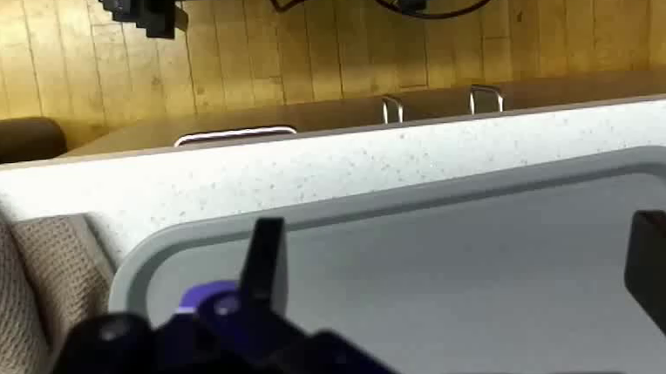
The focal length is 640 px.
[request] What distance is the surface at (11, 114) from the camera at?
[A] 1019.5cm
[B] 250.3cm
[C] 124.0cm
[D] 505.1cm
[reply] C
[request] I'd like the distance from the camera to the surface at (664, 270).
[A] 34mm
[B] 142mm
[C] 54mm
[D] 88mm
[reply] B
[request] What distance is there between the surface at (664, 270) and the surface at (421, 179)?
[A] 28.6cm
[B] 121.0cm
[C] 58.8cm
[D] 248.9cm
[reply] A
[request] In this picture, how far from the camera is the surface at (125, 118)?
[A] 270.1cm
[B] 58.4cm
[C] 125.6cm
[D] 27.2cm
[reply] C
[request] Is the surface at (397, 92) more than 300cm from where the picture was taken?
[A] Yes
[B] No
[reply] B
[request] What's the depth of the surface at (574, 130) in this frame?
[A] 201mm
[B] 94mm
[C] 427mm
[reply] C
